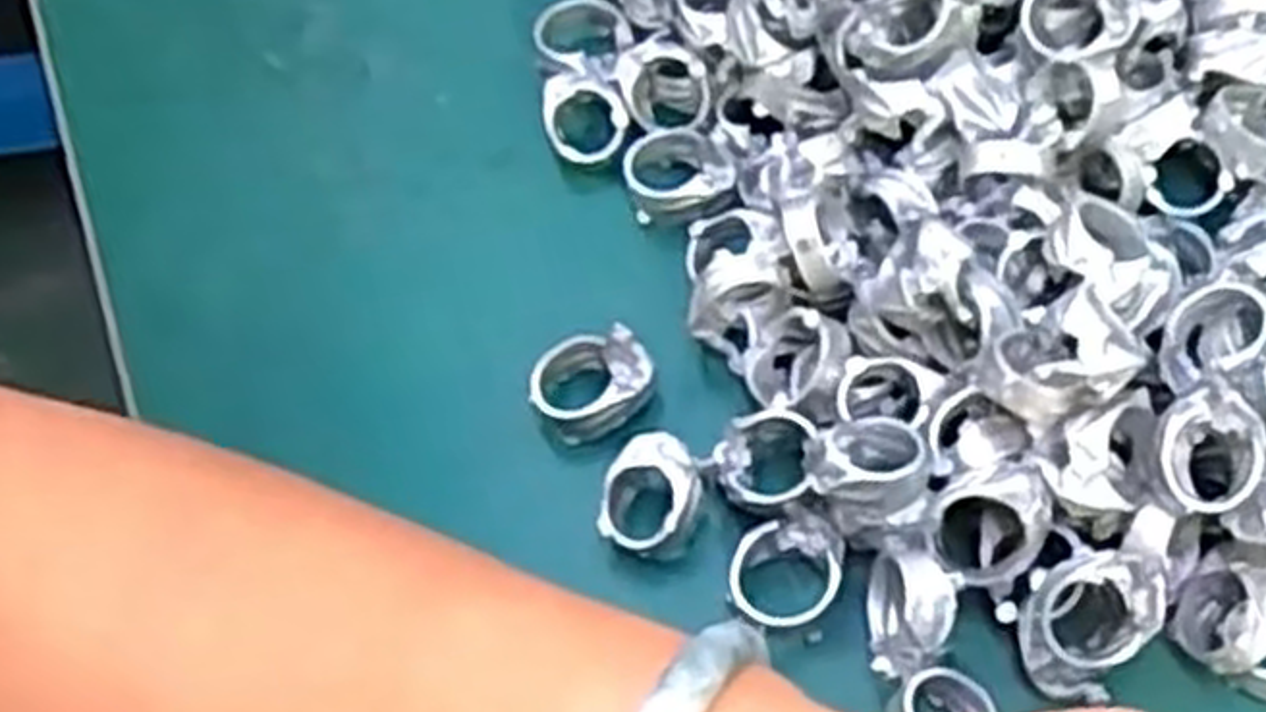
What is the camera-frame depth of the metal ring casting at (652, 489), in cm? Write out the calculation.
Edges: (651, 431), (651, 564)
Actual size parallel to the image plane ≈ 3.1 cm
Size in pixels = 564 - 431 = 133 px
Focal length ≈ 1480 px
Distance from the camera = focal length * actual size / size in pixels = 1480 * 3.1 / 133 = 34.5 cm
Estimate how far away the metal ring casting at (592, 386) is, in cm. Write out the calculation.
Edges: (528, 386), (656, 386)
Actual size parallel to the image plane ≈ 3.2 cm
Size in pixels = 656 - 528 = 128 px
Distance from the camera = focal length * actual size / size in pixels = 1480 * 3.2 / 128 = 37.0 cm
